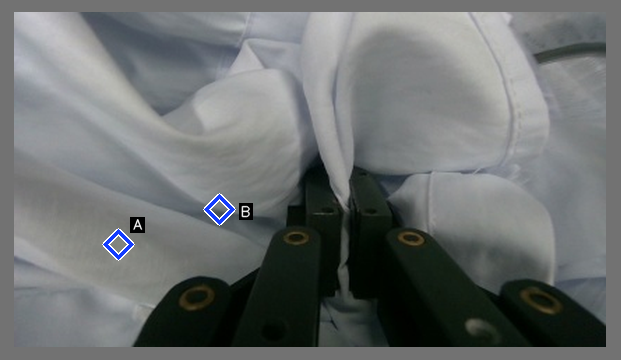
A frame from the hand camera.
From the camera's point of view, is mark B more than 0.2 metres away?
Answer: No
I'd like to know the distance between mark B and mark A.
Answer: 0.033 metres
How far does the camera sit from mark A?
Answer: 0.096 metres
